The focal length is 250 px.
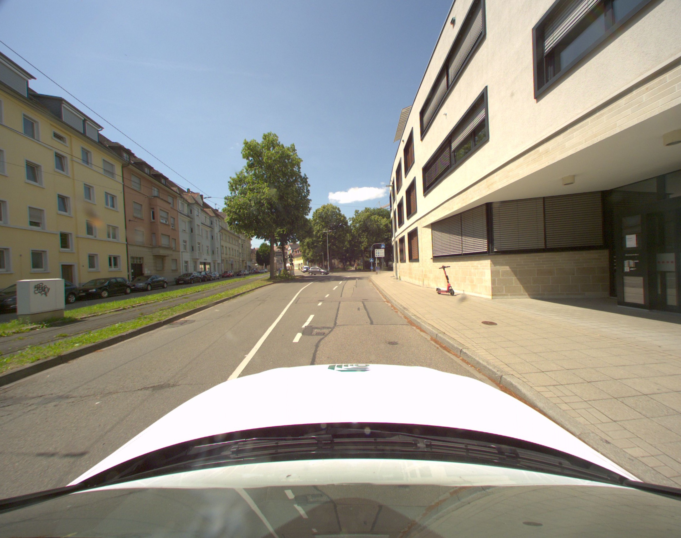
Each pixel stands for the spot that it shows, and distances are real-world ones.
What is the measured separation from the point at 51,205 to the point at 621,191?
32711 mm

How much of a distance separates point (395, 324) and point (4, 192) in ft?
82.9

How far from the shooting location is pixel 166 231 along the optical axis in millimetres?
34622

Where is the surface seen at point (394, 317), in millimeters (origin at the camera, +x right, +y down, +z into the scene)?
(1447, 1453, 7483)

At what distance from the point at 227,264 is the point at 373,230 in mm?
40571

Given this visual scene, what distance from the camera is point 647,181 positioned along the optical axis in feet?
24.0

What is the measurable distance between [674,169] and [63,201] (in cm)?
3466

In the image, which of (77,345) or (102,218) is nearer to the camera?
(77,345)

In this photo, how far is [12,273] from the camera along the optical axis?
1608 centimetres

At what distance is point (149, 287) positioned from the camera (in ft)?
76.0

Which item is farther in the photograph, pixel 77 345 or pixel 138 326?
pixel 138 326

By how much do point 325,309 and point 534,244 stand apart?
24.3 feet

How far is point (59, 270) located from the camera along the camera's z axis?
764 inches

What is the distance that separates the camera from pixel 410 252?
1835 cm

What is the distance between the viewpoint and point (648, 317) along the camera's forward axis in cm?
518

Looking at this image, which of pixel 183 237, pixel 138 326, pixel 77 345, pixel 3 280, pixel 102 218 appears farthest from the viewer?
pixel 183 237

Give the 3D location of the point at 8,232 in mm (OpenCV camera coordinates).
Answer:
(-21178, -2181, 16042)

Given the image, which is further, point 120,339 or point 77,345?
point 120,339

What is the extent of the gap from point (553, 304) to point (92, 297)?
25001mm

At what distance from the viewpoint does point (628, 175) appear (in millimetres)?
6665

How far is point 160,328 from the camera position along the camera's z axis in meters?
7.45

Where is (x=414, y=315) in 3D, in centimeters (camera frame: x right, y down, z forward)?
(197, 133, 721)

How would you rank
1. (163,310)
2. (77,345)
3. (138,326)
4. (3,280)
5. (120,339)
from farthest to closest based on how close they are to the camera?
(3,280), (163,310), (138,326), (120,339), (77,345)
